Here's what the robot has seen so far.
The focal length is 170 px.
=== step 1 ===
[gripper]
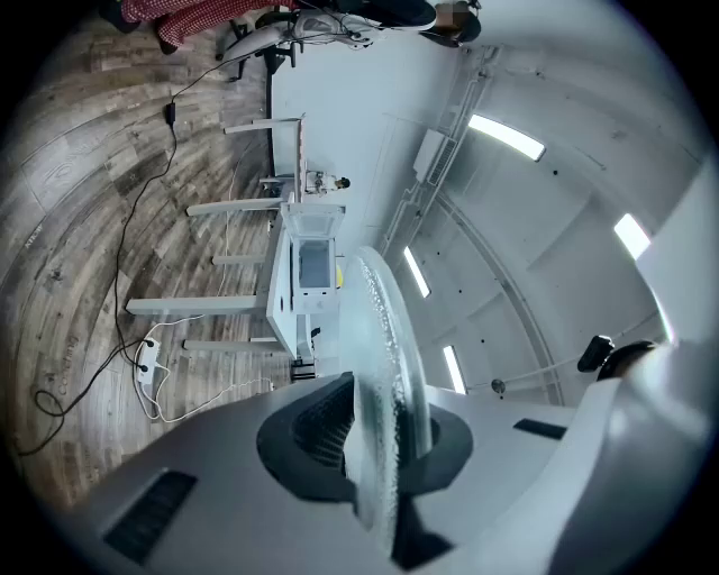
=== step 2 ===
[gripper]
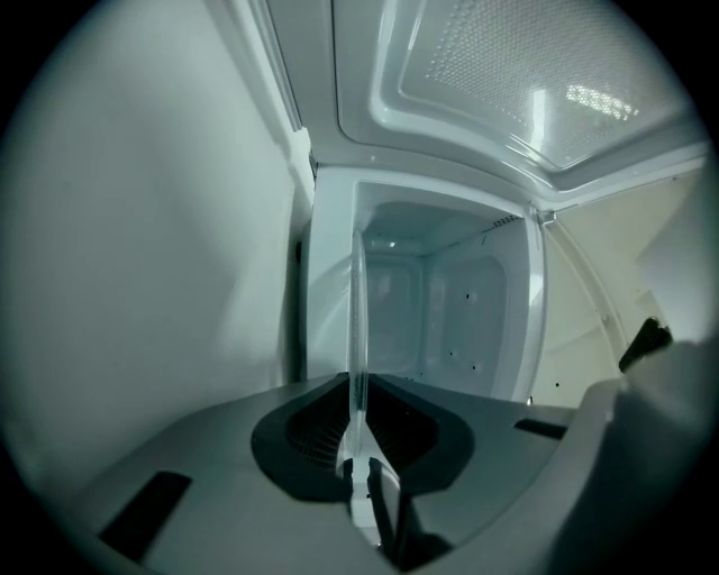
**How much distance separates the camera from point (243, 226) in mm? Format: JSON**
{"value_mm": 65}

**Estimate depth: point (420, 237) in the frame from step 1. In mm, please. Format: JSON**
{"value_mm": 3890}

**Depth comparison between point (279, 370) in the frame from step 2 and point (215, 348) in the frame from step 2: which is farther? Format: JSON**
{"value": "point (279, 370) in the frame from step 2"}

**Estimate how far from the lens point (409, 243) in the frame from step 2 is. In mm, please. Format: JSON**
{"value_mm": 322}

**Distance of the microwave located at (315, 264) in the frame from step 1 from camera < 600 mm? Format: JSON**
{"value": false}

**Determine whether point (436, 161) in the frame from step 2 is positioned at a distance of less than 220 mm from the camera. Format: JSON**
{"value": true}

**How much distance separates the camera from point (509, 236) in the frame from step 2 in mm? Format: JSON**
{"value_mm": 144}

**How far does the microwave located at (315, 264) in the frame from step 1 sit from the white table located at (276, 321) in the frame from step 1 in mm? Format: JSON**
{"value_mm": 629}

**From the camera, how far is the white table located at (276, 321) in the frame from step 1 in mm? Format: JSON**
{"value_mm": 529}

